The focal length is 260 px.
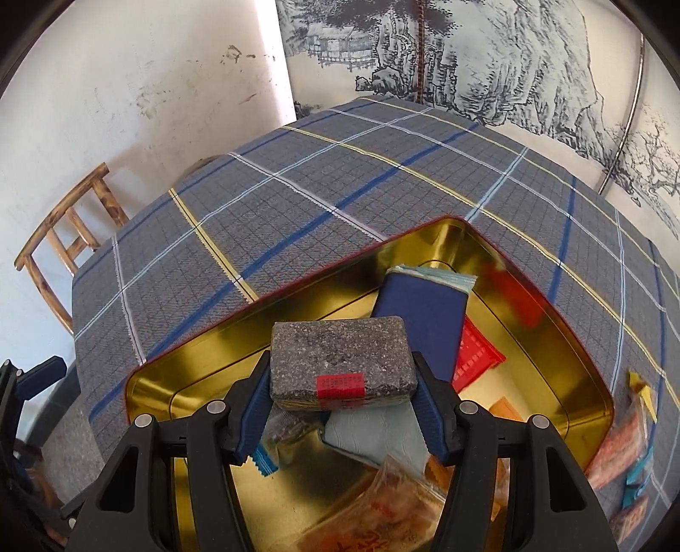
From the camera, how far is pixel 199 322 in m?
0.179

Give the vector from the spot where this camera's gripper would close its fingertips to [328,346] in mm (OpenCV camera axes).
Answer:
(-6, -12, -24)

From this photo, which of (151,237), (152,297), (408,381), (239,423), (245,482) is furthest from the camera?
(151,237)

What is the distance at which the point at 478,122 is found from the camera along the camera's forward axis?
0.457 meters

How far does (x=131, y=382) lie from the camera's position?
0.342ft

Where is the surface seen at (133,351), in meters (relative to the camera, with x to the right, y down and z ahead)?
(-0.177, 0.054, 0.165)

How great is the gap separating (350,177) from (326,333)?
21.3 centimetres

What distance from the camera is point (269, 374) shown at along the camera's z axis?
100 millimetres

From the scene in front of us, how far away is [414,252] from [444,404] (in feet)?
0.345

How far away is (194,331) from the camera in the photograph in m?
0.175

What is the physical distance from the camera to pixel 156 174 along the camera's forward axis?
64.2 cm

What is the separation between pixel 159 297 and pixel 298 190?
0.580ft

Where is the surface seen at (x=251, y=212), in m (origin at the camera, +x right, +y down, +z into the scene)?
(-0.090, -0.076, 0.246)

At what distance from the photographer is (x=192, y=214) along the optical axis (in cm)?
25.9

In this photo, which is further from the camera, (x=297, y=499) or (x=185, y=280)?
(x=185, y=280)

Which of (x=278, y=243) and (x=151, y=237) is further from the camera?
(x=151, y=237)

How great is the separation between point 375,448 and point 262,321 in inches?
3.50

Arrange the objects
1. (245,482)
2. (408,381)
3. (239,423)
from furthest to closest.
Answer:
(245,482) > (408,381) > (239,423)

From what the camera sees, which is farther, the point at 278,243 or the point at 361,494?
the point at 278,243

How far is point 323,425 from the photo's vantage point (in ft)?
0.382

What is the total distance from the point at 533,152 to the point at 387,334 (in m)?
0.469

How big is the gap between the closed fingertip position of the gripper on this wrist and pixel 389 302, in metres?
0.042

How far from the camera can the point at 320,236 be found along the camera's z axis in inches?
8.64

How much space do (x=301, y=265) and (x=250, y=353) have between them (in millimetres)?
80

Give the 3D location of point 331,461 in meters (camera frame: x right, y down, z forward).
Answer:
(-0.005, 0.099, 0.124)

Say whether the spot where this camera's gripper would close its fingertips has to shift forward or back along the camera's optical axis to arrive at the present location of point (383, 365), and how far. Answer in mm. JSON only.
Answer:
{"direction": "back", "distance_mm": 30}

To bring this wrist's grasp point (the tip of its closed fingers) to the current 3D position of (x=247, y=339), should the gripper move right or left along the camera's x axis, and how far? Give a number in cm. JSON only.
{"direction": "left", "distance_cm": 5.6}
